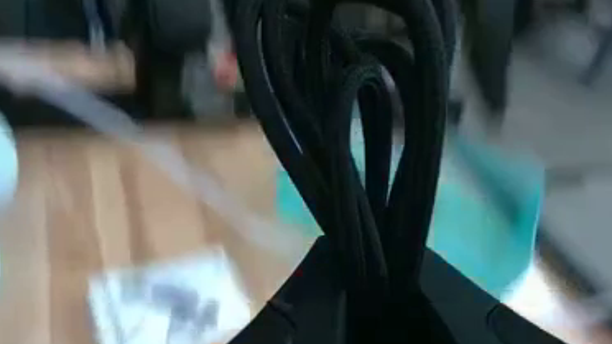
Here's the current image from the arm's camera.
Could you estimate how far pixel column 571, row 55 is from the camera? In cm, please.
Close to 354.5 cm.
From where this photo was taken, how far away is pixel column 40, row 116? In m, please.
About 0.580 m.
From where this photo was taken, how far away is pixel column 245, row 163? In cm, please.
I'd estimate 60.7 cm.
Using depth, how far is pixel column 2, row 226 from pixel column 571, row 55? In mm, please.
Just about 3792 mm.
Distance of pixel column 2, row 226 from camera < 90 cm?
Yes
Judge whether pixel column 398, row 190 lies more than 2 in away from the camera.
Yes
